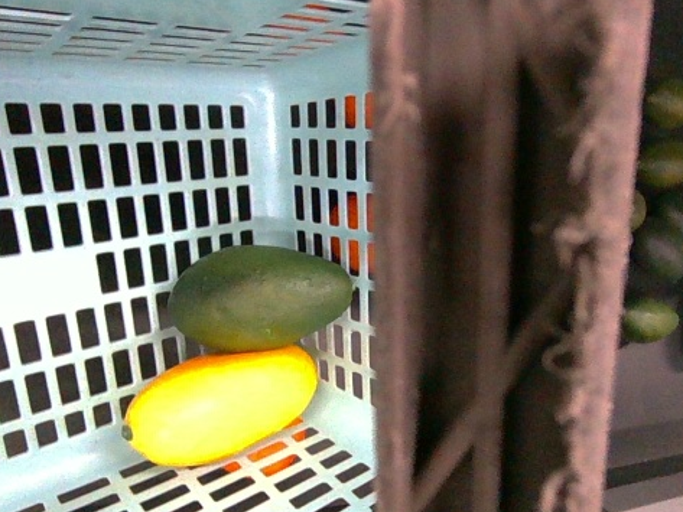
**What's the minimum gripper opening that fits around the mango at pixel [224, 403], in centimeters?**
about 5.4 cm

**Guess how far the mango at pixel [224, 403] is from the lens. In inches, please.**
about 11.3 in

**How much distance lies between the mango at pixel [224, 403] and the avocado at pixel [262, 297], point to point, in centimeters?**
about 5.7 cm

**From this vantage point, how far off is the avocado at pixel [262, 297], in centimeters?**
about 28.1 cm

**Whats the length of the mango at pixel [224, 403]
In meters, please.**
about 0.100 m

